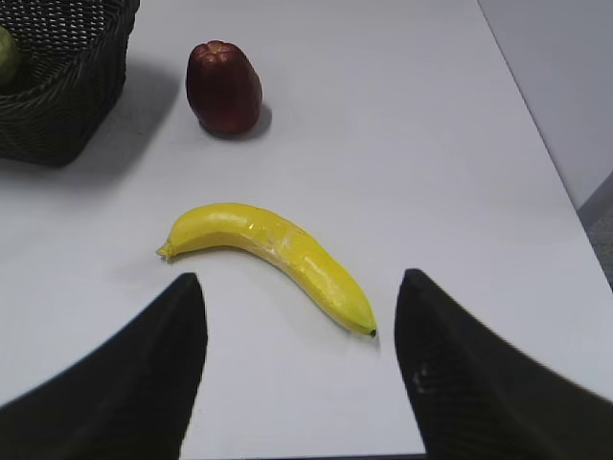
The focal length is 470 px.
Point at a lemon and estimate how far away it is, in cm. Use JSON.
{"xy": [10, 53], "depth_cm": 44.5}
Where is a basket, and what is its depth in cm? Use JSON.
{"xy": [67, 86], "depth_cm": 35.6}
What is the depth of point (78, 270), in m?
0.364
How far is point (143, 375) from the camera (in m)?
0.081
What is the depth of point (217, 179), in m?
0.423
